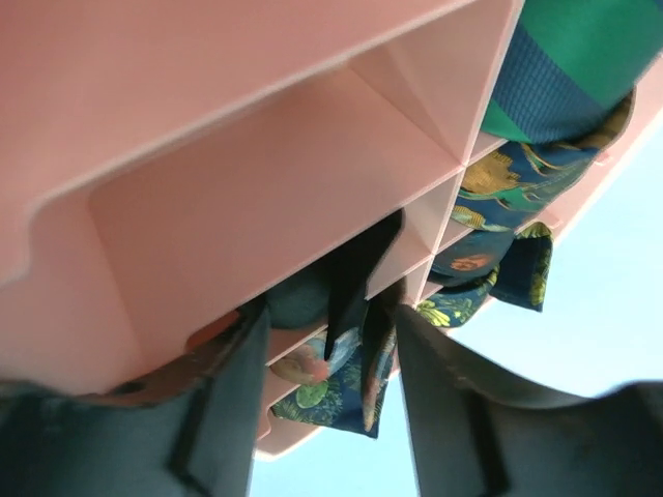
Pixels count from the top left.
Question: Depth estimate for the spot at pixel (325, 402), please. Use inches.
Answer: 8.7in.

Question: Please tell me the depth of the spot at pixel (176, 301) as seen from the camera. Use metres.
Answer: 0.111m.

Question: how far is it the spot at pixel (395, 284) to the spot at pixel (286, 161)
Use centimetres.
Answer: 7.7cm.

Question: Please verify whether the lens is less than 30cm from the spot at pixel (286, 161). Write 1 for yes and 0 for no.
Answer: 1

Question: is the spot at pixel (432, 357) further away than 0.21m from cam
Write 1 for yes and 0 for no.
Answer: 0

